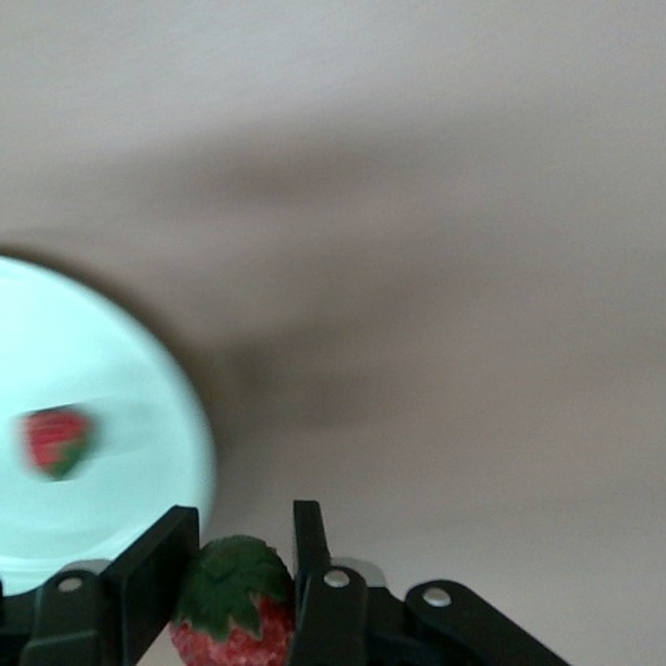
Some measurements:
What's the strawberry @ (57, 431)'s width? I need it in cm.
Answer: 2.6cm
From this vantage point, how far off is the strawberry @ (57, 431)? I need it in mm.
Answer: 260mm
